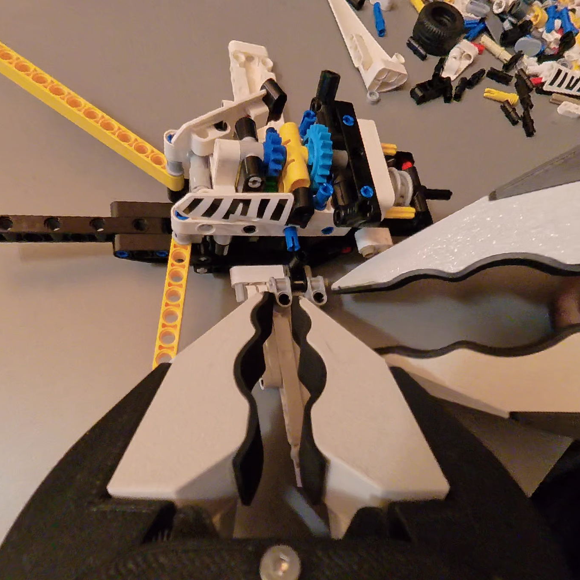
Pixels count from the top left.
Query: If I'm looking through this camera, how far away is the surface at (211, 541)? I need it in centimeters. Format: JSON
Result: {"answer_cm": 4.9}
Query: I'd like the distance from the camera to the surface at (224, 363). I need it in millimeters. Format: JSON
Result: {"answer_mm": 94}
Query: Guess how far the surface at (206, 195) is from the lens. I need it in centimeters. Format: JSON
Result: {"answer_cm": 11.8}
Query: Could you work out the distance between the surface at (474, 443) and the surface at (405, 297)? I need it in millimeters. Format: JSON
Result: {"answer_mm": 113}
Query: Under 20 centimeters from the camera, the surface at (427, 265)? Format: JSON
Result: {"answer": true}
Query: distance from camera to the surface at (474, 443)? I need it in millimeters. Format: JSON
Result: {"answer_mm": 70}
